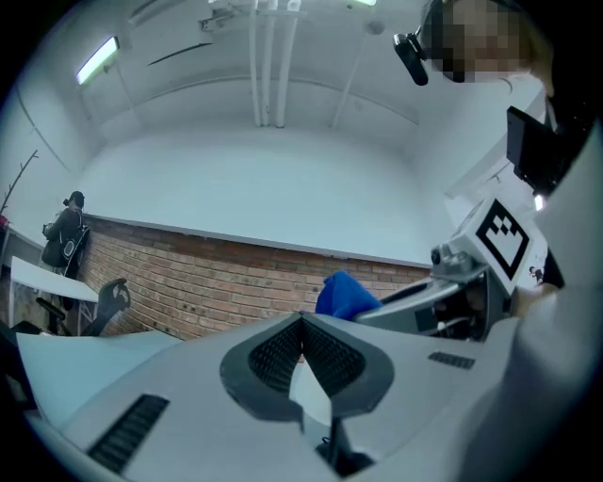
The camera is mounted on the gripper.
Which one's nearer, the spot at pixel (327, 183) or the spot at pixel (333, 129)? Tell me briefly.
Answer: The spot at pixel (327, 183) is in front.
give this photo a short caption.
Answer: a fisheye gripper view of a room with a brick and white wall, a blue object and people on both sides.
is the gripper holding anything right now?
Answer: no, there doesn't seem to be anything held between its jaws.
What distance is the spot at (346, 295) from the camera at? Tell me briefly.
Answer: The depth is 0.14 m.
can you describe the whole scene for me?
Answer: it's a wide fisheye view from a gripper in a room with white upper walls, brick lower down, and pipes and lights on the ceiling. a blue object sits just past the jaws, next to another gray device with a black and white square marker on it. a person with a blurred face and a headset is close by on the right, and someone in dark clothes is farther off on the left.
